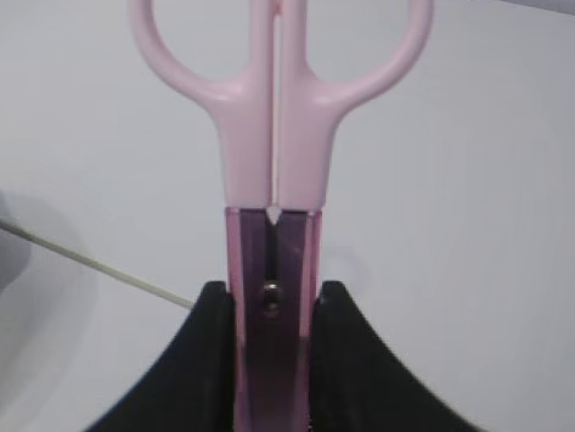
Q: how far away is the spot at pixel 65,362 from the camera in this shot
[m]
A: 0.304
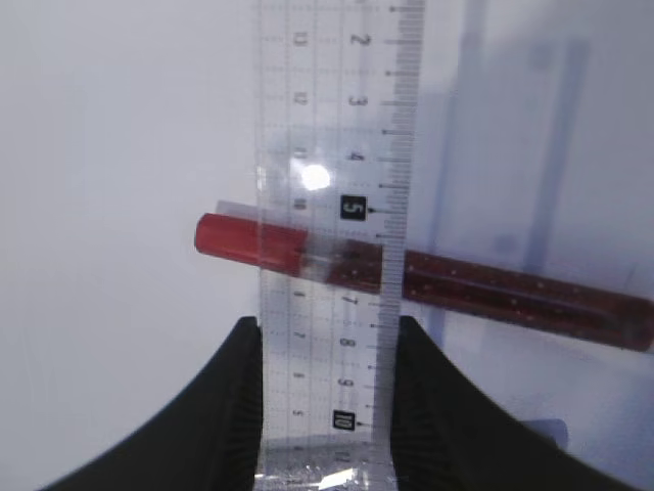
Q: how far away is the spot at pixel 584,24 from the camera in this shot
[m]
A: 0.123
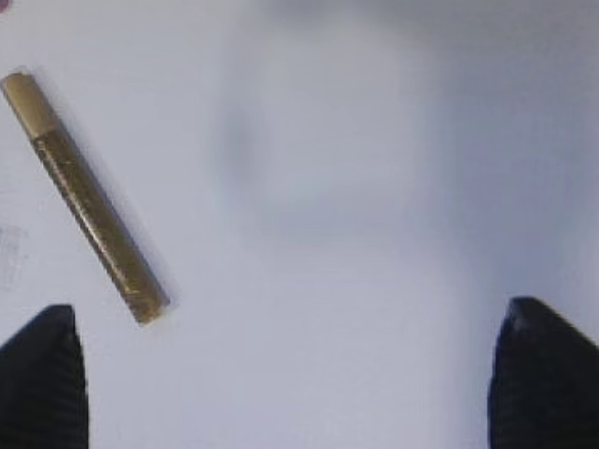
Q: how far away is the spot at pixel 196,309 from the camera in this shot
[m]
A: 0.382
